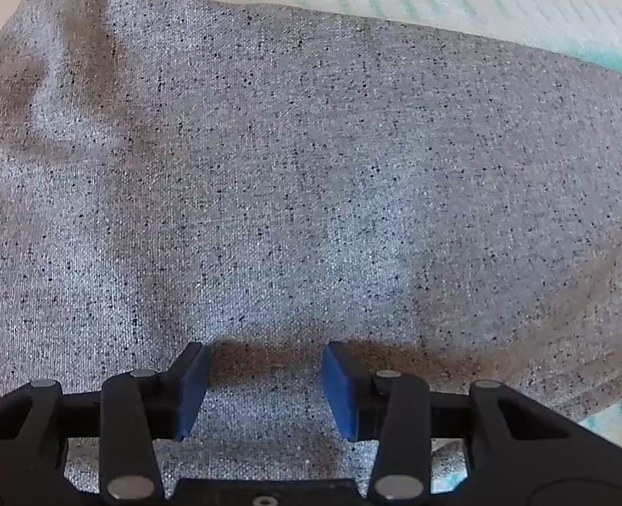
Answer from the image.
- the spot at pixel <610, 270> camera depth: 17 centimeters
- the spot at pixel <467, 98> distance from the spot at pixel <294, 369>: 13 centimeters
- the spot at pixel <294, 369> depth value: 14 centimeters
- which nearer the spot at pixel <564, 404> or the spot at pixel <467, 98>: The spot at pixel <564, 404>
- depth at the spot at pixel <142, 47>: 17 centimeters
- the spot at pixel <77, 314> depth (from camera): 13 centimeters
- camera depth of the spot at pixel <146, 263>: 14 centimeters
